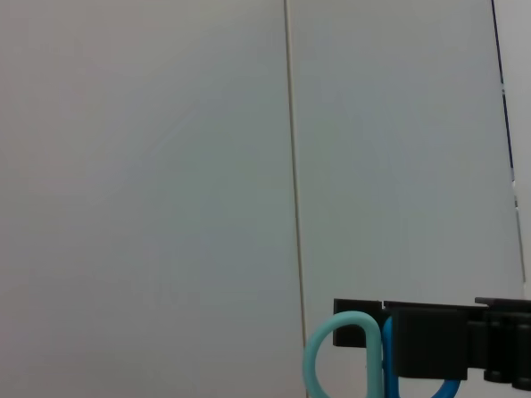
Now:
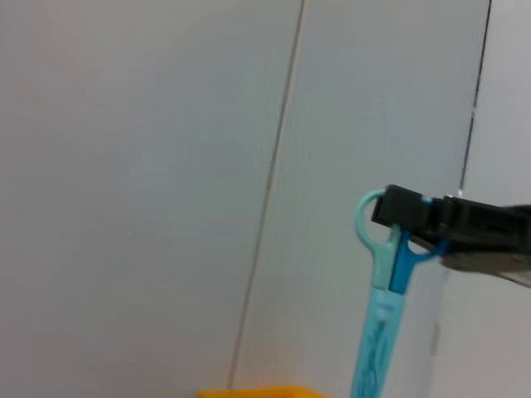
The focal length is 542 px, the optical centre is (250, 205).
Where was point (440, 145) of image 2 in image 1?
[477, 150]
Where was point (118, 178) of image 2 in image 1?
[129, 287]
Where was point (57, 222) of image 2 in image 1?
[73, 354]
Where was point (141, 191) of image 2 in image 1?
[158, 294]
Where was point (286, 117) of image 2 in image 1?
[298, 170]
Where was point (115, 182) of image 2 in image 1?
[128, 292]
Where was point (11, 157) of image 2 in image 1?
[8, 299]
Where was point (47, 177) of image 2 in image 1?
[52, 308]
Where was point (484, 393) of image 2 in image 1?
out of view
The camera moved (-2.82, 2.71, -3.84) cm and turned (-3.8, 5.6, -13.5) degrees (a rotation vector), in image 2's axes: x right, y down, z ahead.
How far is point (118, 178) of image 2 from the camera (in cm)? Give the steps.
In image 1: (129, 287)
Lens distortion: small
Without the rotation = (129, 287) rotated by (3.8, -5.6, 13.5) degrees = (61, 215)
Parallax in x = 61 − 118 = -57 px
Pixels from centre = 61 − 250 = -189 px
Depth = (focal length × move right − pixels from centre × move ahead) ÷ parallax = (542 × (-2.82) − (-189) × (-3.84)) ÷ (-57) = (-1528.44 − 725.76) ÷ (-57) = -2254.2 ÷ (-57) = 39.5 cm
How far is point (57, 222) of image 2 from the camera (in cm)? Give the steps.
In image 1: (73, 354)
Lens distortion: small
Without the rotation = (73, 354) rotated by (3.8, -5.6, 13.5) degrees = (-11, 269)
Parallax in x = -11 − 57 = -68 px
Pixels from centre = -11 − 250 = -261 px
Depth = (focal length × move right − pixels from centre × move ahead) ÷ parallax = (542 × (-2.82) − (-261) × (-3.84)) ÷ (-68) = (-1528.44 − 1002.24) ÷ (-68) = -2530.68 ÷ (-68) = 37.2 cm
